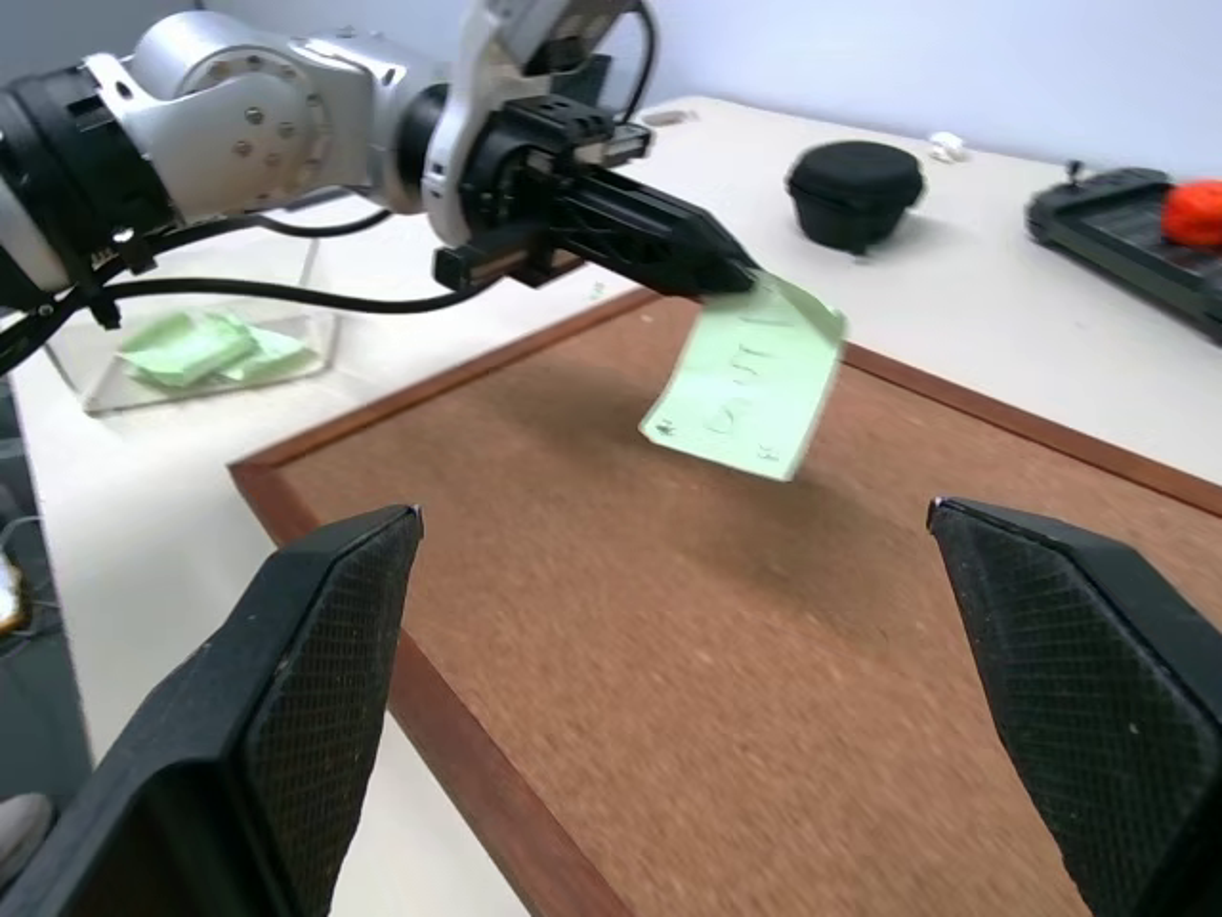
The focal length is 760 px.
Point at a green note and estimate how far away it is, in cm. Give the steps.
Pixel: (745, 396)
Endpoints: (685, 345), (820, 412)
Size in pixels = sqrt((820 - 685)^2 + (412 - 345)^2) = 151 px
Physical size: about 5.3 cm
Depth = focal length * physical size / size in pixels = 760 * 5.3 / 151 = 26.7 cm
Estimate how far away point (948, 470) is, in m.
0.316
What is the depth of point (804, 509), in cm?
30.4
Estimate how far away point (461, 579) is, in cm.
28.6
